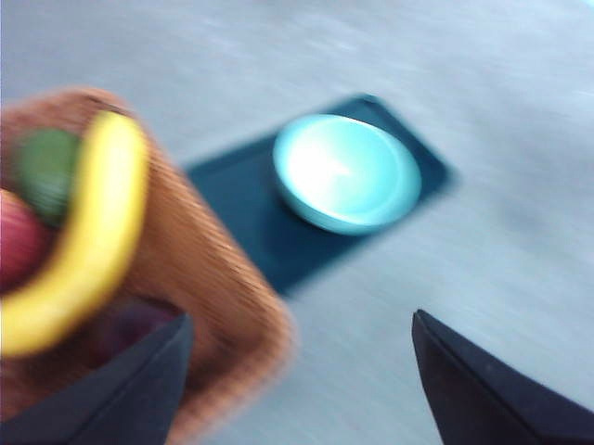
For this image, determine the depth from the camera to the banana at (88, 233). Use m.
Its depth is about 0.295 m.
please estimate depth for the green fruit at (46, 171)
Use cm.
The camera is 30.9 cm from the green fruit at (46, 171).
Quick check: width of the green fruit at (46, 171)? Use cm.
4.4 cm or so.
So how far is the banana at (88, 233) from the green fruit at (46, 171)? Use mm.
That's roughly 60 mm.
